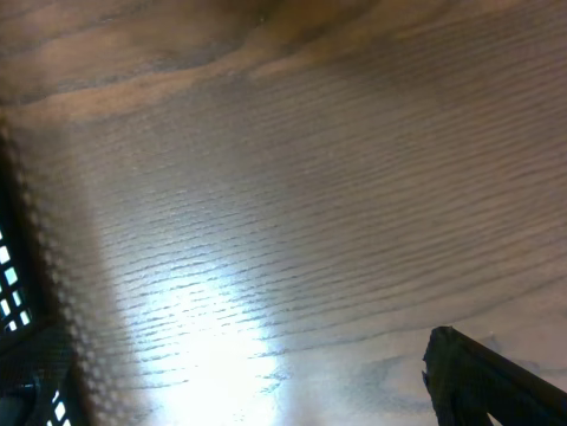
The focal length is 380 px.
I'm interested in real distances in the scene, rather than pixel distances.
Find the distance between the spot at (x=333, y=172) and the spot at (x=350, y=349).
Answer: 10.9 cm.
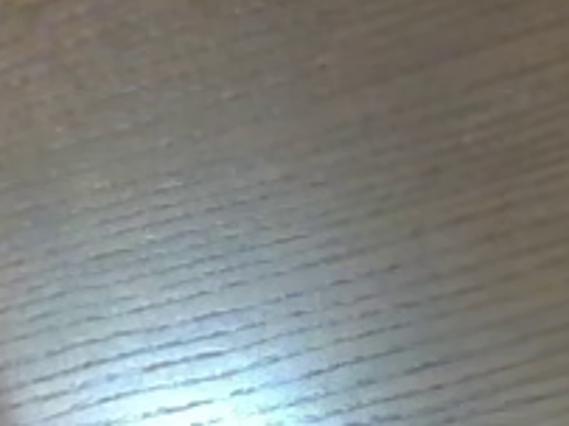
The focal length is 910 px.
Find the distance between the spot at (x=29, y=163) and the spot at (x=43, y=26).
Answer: 3.2 cm.
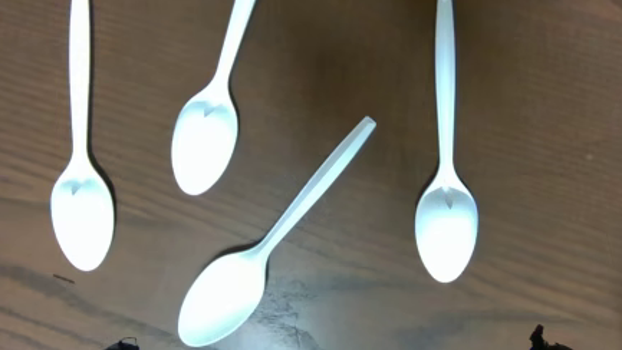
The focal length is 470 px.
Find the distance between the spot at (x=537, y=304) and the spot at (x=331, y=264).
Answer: 13.0 cm.
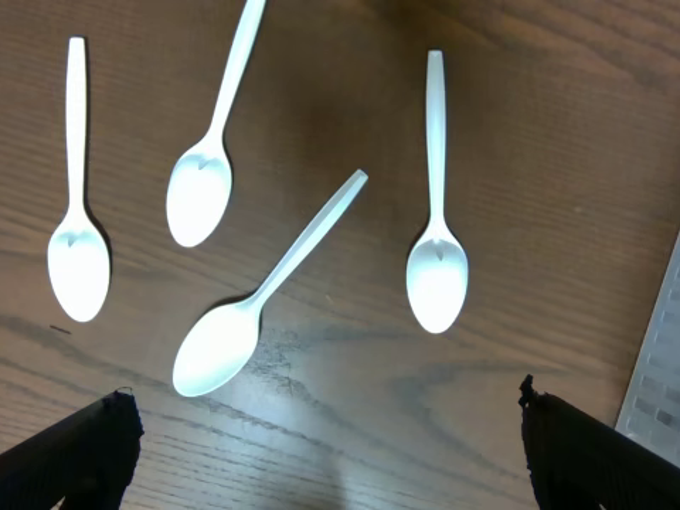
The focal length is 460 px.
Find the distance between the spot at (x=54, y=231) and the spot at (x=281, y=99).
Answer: 16.0 cm.
